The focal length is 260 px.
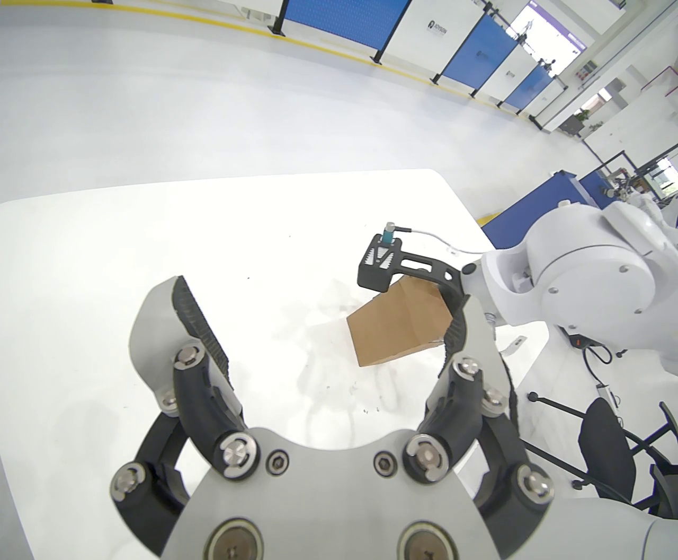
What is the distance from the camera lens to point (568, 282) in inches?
7.04

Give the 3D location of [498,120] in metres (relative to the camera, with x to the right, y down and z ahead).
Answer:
(3.193, -3.136, 4.576)

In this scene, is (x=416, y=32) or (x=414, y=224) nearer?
(x=414, y=224)

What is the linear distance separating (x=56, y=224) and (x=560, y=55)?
7607mm

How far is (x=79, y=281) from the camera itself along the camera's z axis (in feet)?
0.899

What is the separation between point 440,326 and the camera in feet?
0.872

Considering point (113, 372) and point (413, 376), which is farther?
point (413, 376)

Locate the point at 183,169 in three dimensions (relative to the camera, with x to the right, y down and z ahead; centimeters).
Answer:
(-73.2, -58.0, 123.3)

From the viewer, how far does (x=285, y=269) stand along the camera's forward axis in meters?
0.403

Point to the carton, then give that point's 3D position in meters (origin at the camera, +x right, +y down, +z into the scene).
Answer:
(397, 324), at (0.082, 0.046, 0.308)

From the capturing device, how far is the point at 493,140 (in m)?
3.783

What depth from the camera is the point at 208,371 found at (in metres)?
0.076

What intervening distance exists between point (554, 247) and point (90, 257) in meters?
0.477

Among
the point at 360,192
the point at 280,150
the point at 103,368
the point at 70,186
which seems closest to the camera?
the point at 103,368

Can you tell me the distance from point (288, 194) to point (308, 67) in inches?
101.54

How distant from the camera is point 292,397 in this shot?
1.063ft

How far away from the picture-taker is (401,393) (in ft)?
1.296

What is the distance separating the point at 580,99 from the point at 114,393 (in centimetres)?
824.9
